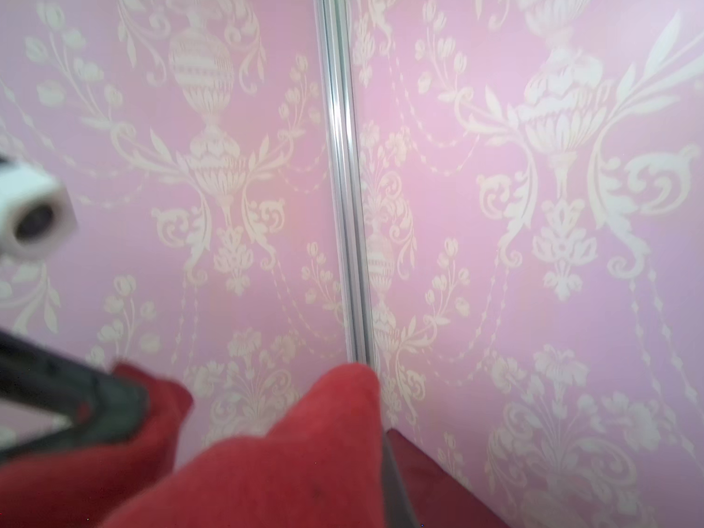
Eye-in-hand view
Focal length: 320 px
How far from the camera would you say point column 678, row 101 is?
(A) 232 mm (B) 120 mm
(A)
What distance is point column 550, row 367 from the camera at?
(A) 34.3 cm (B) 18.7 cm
(A)
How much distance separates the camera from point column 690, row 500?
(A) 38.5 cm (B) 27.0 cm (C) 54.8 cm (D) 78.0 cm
(B)
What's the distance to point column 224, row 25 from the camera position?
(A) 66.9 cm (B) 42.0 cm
(B)
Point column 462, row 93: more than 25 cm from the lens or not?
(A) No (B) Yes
(B)
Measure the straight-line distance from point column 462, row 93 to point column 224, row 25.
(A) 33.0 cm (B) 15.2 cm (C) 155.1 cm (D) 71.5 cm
(A)
